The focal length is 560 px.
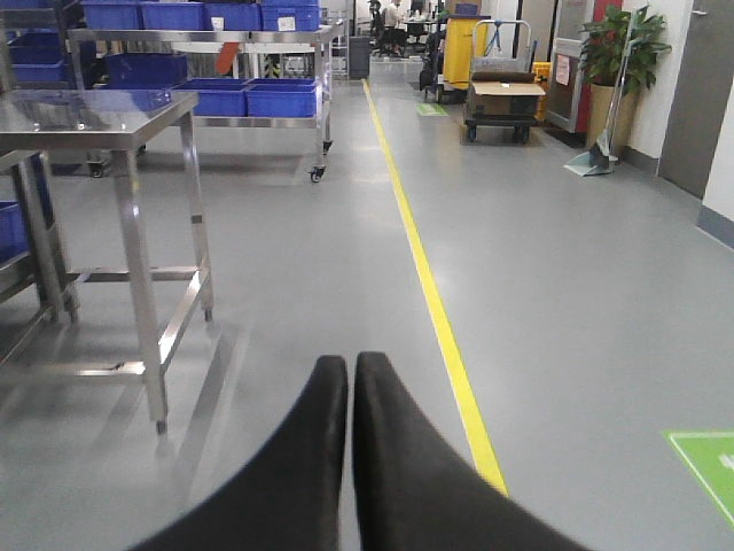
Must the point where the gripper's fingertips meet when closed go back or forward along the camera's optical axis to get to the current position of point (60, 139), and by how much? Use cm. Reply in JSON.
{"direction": "forward", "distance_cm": 104.2}

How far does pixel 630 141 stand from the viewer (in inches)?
157.35

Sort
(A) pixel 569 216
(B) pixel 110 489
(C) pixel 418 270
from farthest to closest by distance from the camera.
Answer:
(A) pixel 569 216, (C) pixel 418 270, (B) pixel 110 489

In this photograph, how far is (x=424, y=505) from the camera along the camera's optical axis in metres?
0.067

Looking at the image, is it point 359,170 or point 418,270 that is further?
point 359,170

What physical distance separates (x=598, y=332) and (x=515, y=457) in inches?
28.91

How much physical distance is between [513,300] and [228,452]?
121.4 cm

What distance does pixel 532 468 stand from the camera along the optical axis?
53.95 inches

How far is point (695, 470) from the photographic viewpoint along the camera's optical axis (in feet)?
4.516

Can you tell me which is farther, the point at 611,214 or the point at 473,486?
the point at 611,214

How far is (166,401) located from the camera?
1.459 metres

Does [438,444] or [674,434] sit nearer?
[438,444]

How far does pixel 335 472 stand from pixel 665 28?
14.078 feet

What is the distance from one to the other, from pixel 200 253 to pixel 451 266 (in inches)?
42.16

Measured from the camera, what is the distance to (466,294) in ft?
7.208

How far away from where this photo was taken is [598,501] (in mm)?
1286

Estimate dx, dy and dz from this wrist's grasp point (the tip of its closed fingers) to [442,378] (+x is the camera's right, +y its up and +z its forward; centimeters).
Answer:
(26.3, -35.3, 158.1)

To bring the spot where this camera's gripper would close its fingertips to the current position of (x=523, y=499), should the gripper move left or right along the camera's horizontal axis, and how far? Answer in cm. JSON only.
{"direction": "right", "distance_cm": 38.1}

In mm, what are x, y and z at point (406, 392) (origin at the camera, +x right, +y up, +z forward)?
(9, -24, 98)

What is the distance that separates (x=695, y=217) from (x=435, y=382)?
2151 millimetres

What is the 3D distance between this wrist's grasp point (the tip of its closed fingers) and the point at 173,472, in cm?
139.6

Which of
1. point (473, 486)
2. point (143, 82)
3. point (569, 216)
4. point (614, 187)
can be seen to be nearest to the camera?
point (473, 486)

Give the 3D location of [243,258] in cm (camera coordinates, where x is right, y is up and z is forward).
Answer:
(-48.3, -3.8, 247.8)

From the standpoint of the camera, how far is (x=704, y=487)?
1.326 m

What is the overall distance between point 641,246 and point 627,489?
161.2cm

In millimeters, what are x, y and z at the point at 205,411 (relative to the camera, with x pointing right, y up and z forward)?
(-404, -440, 1552)

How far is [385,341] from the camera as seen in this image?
1.883 meters
